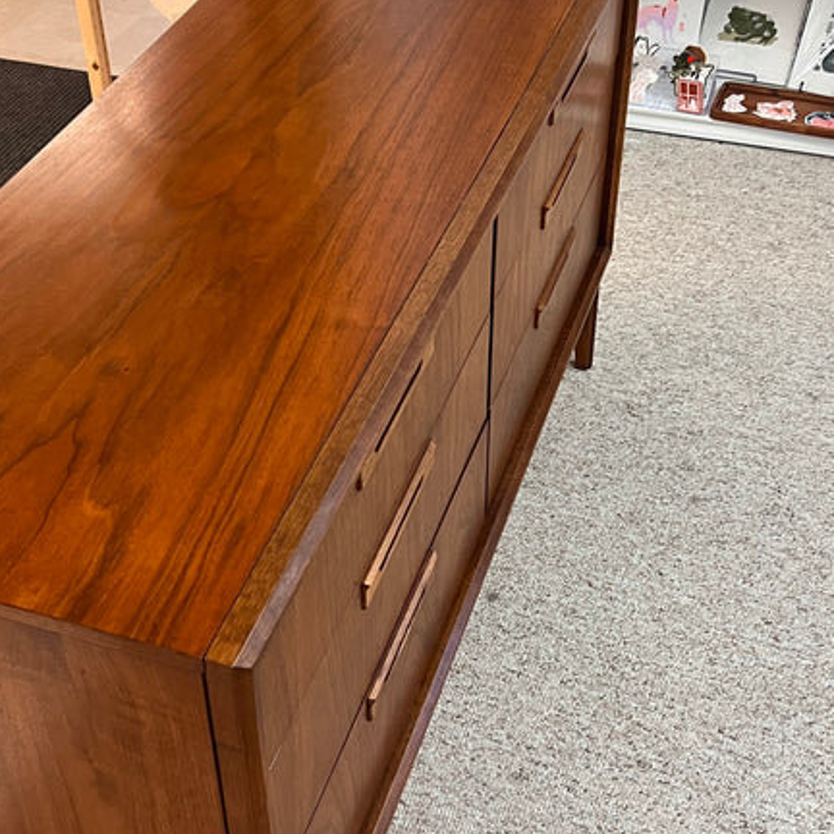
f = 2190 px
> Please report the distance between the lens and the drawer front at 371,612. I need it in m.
2.24m
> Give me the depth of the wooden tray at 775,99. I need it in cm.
376cm
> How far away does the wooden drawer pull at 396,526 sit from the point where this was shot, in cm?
224cm
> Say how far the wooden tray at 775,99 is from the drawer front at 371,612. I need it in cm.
182cm
